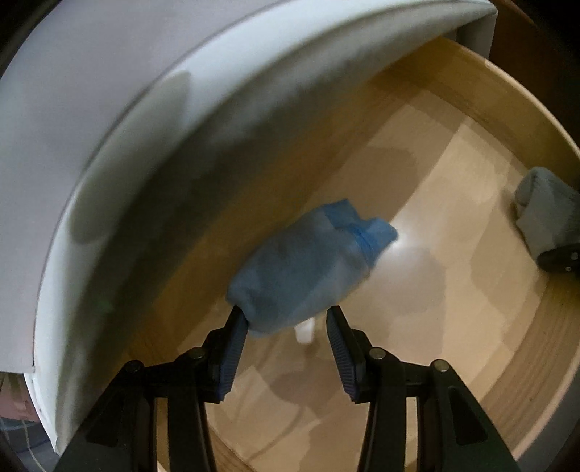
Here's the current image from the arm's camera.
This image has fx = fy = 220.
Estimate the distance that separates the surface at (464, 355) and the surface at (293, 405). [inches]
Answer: 5 in
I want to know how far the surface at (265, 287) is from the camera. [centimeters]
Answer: 12 cm
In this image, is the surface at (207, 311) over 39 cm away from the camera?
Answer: no
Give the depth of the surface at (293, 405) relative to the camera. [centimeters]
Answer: 13 cm
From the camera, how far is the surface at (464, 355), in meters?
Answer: 0.11 m
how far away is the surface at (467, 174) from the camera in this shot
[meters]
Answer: 0.14 m
